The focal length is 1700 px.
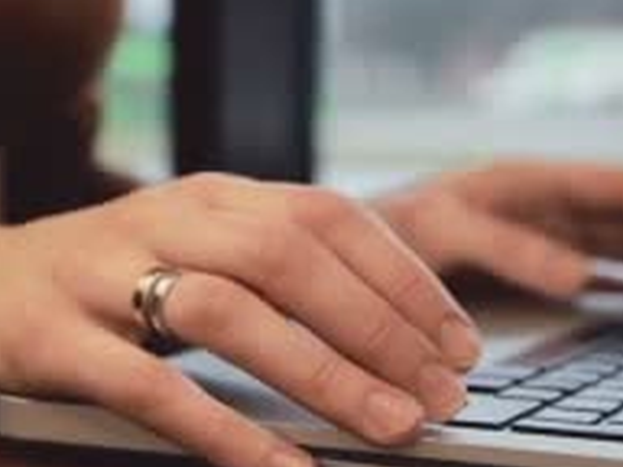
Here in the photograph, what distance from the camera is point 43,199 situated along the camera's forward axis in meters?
1.26

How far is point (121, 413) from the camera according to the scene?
21.4 inches

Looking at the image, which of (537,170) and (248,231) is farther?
(537,170)

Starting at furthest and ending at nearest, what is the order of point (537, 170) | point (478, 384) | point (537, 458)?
point (537, 170) → point (478, 384) → point (537, 458)

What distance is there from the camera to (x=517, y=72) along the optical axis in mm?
2357

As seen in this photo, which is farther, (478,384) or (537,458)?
(478,384)

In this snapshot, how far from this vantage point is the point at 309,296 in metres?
0.55

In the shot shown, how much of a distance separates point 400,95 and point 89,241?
166 centimetres

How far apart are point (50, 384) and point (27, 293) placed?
0.04 meters

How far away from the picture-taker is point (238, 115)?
6.21 ft

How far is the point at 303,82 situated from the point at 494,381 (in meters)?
1.40

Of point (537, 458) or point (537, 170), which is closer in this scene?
point (537, 458)

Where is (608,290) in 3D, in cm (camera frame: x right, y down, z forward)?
(15, 3, 91)

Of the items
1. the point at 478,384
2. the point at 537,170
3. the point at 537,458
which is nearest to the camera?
the point at 537,458

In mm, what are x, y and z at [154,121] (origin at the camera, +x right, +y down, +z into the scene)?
(-178, -127, 1930)

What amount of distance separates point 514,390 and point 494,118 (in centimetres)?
181

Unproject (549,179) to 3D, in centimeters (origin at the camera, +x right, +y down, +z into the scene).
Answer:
(13, -3, 94)

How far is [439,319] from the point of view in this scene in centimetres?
57

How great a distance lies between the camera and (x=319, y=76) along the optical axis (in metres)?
2.03

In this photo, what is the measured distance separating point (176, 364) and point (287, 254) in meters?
0.07

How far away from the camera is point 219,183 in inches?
23.2

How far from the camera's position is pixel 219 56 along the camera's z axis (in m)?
1.87

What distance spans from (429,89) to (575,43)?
0.72 feet
